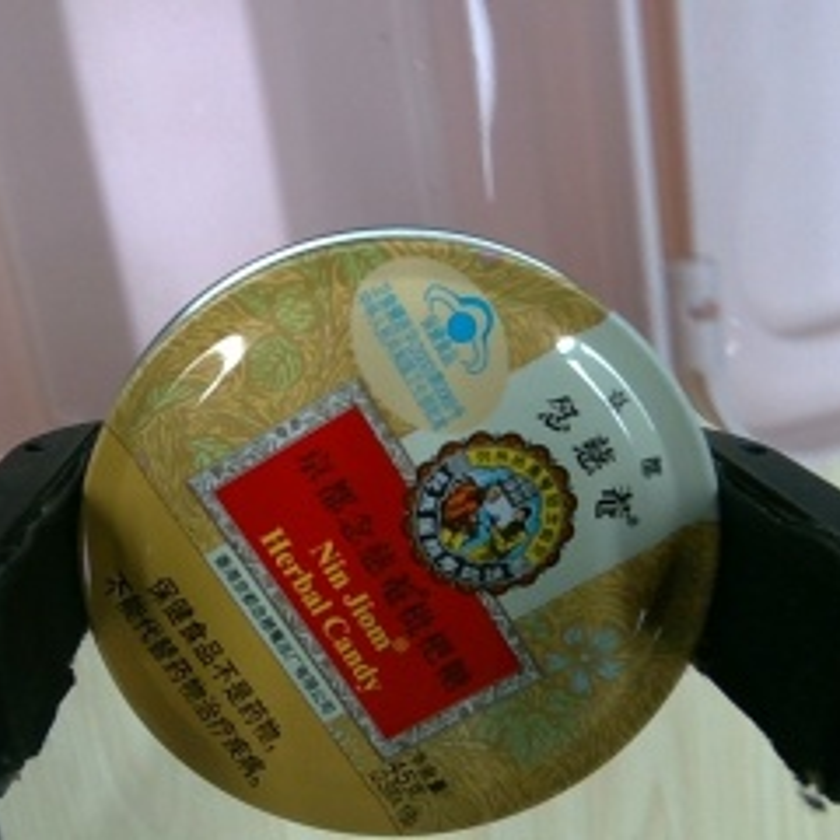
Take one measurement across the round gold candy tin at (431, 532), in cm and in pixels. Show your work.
Real span ~ 5.9 cm
Edges: (89, 532), (715, 532)
Span in the image = 715 - 89 = 626 px
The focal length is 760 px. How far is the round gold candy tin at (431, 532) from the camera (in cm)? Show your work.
Distance = focal length * real span / span in the image = 760 * 5.9 / 626 = 7.2 cm
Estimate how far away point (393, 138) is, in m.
0.246
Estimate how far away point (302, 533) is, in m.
0.069
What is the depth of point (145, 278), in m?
0.250
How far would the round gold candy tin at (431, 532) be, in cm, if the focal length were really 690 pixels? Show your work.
Distance = focal length * real span / span in the image = 690 * 5.9 / 626 = 6.5 cm
